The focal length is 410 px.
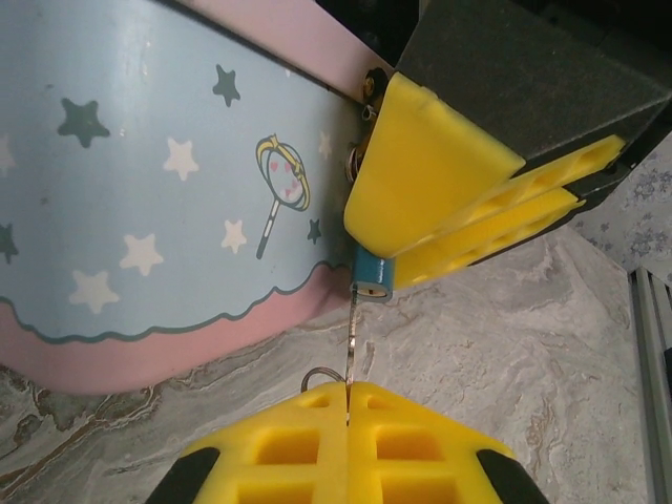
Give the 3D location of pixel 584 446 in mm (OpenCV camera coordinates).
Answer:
(171, 132, 277)

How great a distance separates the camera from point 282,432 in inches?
2.82

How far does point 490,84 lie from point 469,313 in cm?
27.7

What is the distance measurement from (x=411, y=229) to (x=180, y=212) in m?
0.045

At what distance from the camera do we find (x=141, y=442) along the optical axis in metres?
0.159

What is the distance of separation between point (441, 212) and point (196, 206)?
0.046 metres

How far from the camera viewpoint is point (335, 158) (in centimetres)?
9.6

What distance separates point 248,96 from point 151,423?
0.147m

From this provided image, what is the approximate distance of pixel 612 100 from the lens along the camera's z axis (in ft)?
0.220

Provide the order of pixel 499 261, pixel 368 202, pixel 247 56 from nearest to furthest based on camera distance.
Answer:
pixel 247 56 → pixel 368 202 → pixel 499 261

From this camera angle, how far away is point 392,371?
0.245m

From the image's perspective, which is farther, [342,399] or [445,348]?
[445,348]

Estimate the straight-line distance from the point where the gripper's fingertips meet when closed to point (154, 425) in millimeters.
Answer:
109

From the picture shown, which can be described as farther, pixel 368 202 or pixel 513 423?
pixel 513 423

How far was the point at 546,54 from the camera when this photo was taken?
69 millimetres

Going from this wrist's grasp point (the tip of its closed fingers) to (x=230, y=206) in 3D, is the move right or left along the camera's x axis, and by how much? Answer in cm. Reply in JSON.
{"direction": "left", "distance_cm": 2.0}

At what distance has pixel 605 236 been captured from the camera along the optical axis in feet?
1.964

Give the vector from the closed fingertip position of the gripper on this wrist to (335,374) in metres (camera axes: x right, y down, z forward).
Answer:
(-0.001, 0.031, 0.127)

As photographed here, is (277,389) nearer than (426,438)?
No

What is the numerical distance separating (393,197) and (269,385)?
146 millimetres

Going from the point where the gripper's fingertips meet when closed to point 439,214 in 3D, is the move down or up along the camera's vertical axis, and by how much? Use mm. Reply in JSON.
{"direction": "up", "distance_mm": 42}

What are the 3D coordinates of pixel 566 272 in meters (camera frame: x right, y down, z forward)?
(0.272, 0.024, 0.477)

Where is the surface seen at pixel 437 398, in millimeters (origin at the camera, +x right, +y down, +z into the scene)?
(62, 88, 247)

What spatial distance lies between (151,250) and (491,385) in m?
0.269

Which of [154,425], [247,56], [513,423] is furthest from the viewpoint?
[513,423]

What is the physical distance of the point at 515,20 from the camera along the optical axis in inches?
2.79

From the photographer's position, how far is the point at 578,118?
68mm
